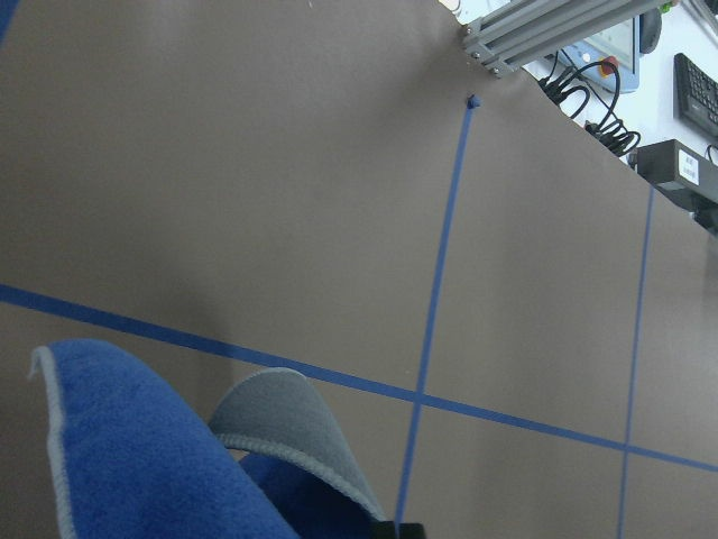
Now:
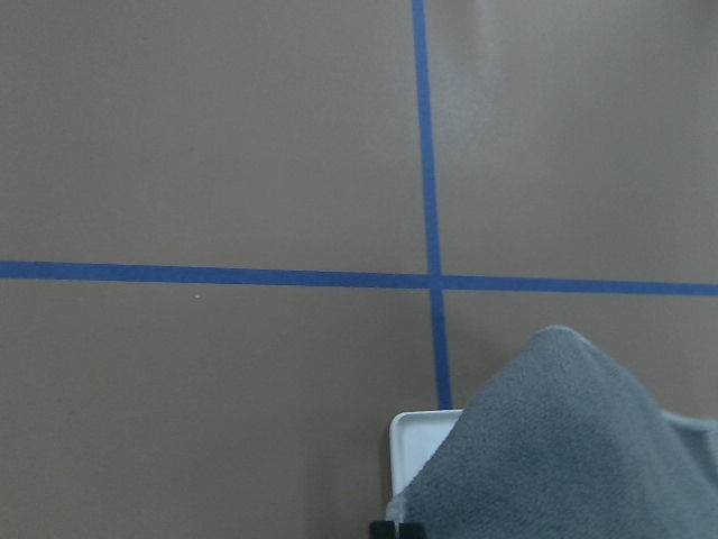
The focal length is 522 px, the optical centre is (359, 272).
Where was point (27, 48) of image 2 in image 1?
out of view
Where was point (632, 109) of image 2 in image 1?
[274, 160]
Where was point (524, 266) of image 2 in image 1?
[46, 281]
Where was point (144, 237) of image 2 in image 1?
out of view
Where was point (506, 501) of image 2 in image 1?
out of view
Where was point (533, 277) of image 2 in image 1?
[53, 297]
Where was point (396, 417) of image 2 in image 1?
out of view
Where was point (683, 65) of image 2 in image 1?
[355, 139]
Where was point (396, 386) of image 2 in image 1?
out of view
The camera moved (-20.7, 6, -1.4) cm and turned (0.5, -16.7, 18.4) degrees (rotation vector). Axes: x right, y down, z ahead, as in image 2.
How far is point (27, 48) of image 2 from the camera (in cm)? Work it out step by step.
In image 1: out of view, so can't triangulate
Depth by eye ~ 31.8 cm
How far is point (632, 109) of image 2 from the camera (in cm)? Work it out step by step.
In image 1: (274, 160)
Lens distortion: small
With the camera's turn undone = (274, 160) rotated by (-0.5, 16.7, -18.4) degrees = (395, 174)
Parallax in x = 395 - 632 = -237 px
Pixels from centre = 395 - 359 = 36 px
Depth = (focal length * move right - pixels from centre * move ahead) / parallax = (522 * (-20.7) - 36 * (-1.4)) / (-237) = (-10805.4 - (-50.4)) / (-237) = -10755 / (-237) = 45.4 cm
